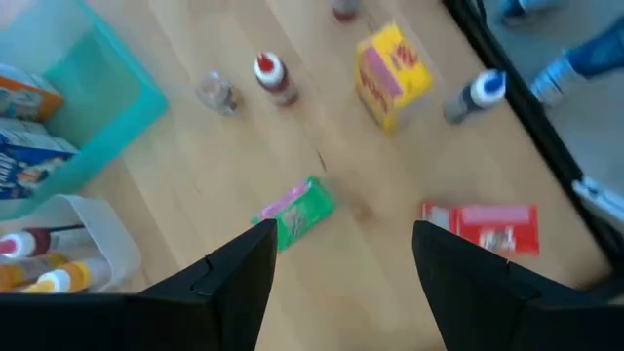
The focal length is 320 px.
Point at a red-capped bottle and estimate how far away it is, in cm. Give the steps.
Pixel: (269, 68)
Endpoints: (262, 85), (287, 72)
Apparent span = sqrt((287 - 262)^2 + (85 - 72)^2) = 28 px
Real span: about 2.9 cm
Distance from the camera = focal length * real span / apparent span = 320 * 2.9 / 28 = 33.1 cm
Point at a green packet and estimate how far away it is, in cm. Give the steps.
Pixel: (306, 205)
Endpoints: (282, 197), (307, 229)
Apparent span = sqrt((307 - 282)^2 + (229 - 197)^2) = 41 px
Real span: about 3.7 cm
Distance from the camera = focal length * real span / apparent span = 320 * 3.7 / 41 = 28.9 cm
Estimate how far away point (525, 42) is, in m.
1.18
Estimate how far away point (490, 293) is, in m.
0.07
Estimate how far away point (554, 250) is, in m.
0.38
